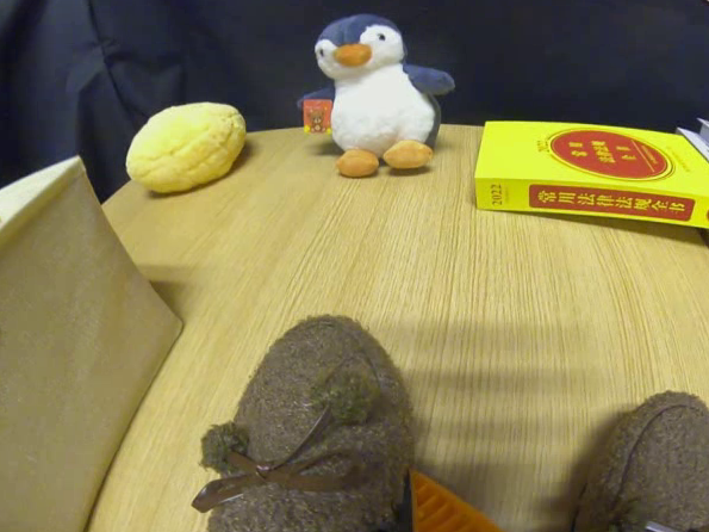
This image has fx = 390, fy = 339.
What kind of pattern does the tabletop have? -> The tabletop has a light wood-grain pattern of fine streaks.
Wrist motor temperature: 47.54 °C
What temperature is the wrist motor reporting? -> The wrist motor is reporting 47.54 °C.
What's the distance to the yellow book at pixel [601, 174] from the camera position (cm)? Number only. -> 30.2
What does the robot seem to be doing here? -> Possibly handling a fuzzy brown slipper
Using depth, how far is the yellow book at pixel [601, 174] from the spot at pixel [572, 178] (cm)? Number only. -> 3.2
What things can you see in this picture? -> Penguin toy, yellow book, yellow plush-like object, fuzzy brown slippers, beige box-like object, orange piece, table
